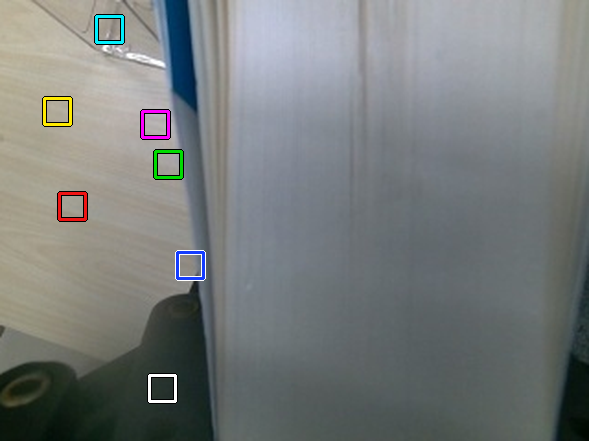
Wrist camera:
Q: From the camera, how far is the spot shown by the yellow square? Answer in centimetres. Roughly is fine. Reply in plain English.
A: It's roughly 32 centimetres from the lens.
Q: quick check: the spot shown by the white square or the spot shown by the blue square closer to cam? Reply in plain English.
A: the spot shown by the white square
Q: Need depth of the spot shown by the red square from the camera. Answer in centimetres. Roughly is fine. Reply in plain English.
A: It's roughly 32 centimetres from the lens.
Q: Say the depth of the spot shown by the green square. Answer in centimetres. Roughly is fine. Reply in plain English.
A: I'd say 32 centimetres.
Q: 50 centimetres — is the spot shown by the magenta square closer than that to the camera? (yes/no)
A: Yes
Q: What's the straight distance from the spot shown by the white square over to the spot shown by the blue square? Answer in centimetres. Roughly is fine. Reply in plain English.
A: approx 26 centimetres
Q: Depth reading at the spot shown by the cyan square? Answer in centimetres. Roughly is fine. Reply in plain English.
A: About 32 centimetres from the camera.
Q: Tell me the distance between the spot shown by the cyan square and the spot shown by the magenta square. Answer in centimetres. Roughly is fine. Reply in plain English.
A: Looks like 9 centimetres.
